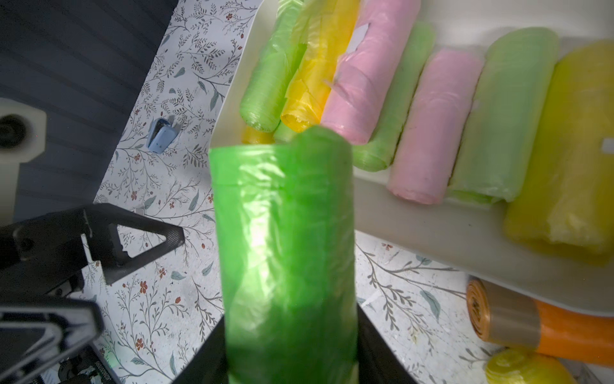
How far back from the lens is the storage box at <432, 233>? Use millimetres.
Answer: It's 217 mm away.
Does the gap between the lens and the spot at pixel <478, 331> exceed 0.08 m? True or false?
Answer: true
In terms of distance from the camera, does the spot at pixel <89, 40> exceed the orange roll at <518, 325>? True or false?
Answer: true
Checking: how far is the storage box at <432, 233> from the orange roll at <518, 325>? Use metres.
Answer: I'd say 0.08 m.
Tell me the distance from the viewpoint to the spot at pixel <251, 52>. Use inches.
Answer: Estimated at 11 in.
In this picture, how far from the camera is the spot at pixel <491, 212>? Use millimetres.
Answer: I'd say 203 mm.
